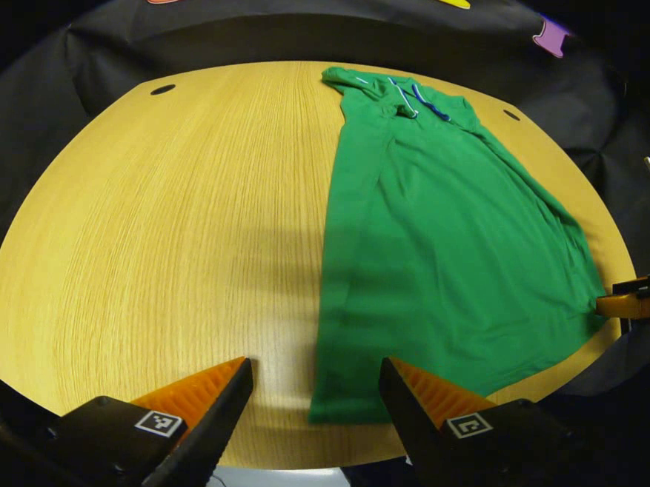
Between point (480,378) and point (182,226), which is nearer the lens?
point (480,378)
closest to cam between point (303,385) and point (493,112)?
point (303,385)
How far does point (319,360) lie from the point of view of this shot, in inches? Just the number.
5.1
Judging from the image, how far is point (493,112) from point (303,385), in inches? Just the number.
22.7
